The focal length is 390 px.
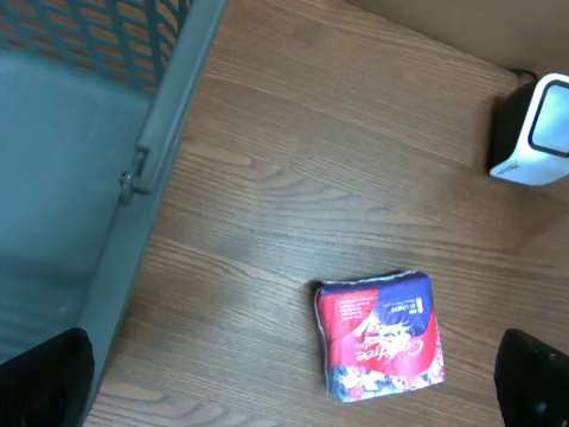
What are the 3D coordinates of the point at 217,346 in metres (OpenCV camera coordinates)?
(-0.076, 0.152, 0.439)

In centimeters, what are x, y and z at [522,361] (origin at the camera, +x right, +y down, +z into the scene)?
(5.1, 3.2, 8.2)

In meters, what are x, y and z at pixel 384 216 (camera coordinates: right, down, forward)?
(0.129, 0.004, 0.494)

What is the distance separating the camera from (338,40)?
20.33 inches

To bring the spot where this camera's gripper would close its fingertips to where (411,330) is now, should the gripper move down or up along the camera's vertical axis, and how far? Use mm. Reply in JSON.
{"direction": "down", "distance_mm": 93}

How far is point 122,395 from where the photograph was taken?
417 millimetres

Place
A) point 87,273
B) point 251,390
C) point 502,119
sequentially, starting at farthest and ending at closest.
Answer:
point 502,119 → point 251,390 → point 87,273

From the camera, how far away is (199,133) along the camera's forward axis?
46.9 centimetres

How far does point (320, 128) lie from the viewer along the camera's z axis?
0.496m

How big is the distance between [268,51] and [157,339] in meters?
0.377

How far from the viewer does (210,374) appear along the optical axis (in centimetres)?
43.4

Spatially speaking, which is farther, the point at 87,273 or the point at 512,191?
the point at 512,191

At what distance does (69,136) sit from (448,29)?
1.660 feet

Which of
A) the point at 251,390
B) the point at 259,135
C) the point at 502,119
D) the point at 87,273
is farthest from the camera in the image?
the point at 502,119

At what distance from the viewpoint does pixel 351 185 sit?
1.616 ft

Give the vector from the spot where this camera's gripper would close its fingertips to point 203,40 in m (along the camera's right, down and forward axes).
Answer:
(-0.040, -0.120, 0.096)

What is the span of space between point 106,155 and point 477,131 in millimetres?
483

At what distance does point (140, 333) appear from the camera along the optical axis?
1.403 ft

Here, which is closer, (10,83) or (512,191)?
(10,83)

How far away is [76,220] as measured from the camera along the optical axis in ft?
1.368

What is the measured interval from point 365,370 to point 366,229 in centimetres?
16.9

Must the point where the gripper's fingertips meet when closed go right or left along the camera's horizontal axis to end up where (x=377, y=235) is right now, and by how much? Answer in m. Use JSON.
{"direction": "right", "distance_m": 0.119}

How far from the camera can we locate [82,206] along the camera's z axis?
42.0 centimetres

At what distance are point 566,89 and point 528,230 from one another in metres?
0.187

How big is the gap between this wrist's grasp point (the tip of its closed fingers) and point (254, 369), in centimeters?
37.8

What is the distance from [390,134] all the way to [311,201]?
0.143 m
